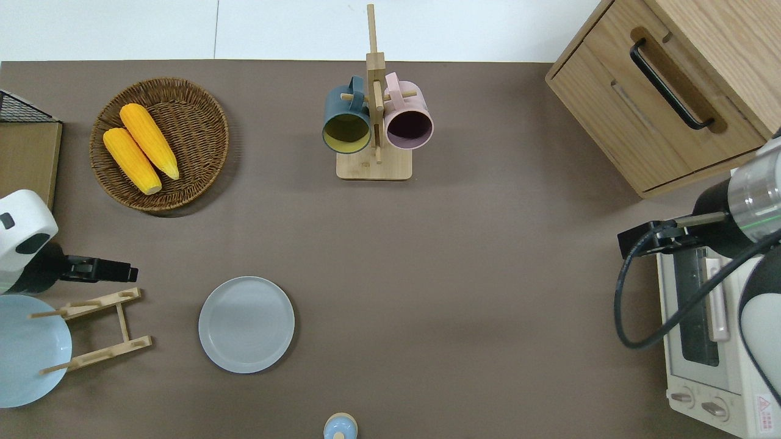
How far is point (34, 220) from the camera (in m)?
0.466
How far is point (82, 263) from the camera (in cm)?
55.9
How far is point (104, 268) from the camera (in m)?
0.561
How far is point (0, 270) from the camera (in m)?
0.456
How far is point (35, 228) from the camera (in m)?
0.465
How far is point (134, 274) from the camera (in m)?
0.633
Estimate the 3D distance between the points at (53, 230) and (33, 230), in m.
0.018
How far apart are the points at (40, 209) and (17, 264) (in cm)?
6.5
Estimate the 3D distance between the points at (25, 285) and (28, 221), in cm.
9.2
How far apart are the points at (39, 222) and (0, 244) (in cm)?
4.0
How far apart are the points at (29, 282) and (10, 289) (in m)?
0.018
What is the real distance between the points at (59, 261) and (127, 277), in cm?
8.3
